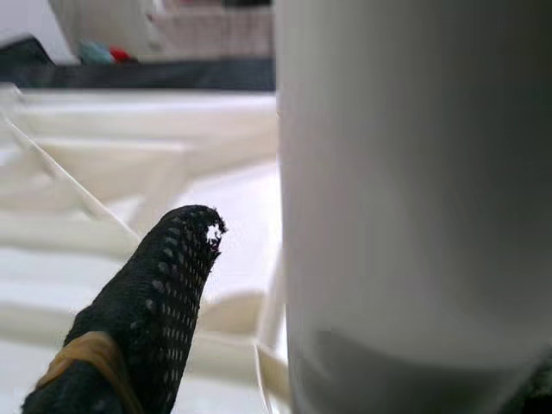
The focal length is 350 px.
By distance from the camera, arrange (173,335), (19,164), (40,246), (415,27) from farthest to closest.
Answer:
(19,164), (40,246), (173,335), (415,27)

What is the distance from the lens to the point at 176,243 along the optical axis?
0.07 meters

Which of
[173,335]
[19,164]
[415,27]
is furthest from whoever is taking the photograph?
[19,164]

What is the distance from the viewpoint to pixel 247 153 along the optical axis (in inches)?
12.50

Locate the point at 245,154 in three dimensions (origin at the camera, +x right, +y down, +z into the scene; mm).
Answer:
(-29, -42, 315)

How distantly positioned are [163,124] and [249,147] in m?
0.11

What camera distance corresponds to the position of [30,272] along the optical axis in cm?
22.9

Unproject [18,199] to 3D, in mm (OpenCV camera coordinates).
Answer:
(-224, -1, 299)

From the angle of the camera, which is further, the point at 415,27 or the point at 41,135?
the point at 41,135

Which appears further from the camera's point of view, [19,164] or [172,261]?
[19,164]

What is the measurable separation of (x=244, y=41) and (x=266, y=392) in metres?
1.03

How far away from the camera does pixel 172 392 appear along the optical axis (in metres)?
0.06

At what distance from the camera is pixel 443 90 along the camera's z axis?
4.3 cm

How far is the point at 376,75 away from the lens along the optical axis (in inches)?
1.76

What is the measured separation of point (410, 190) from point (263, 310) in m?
0.16

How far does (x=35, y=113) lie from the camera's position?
0.40 m

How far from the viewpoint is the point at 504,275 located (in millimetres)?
52

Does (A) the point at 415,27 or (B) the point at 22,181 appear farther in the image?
(B) the point at 22,181

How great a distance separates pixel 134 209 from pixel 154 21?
942 mm

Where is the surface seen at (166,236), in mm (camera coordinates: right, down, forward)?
(-24, 8, 76)

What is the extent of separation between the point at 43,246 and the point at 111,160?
0.11 meters

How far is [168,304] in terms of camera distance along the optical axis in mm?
64

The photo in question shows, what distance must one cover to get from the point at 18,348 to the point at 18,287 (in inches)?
1.97
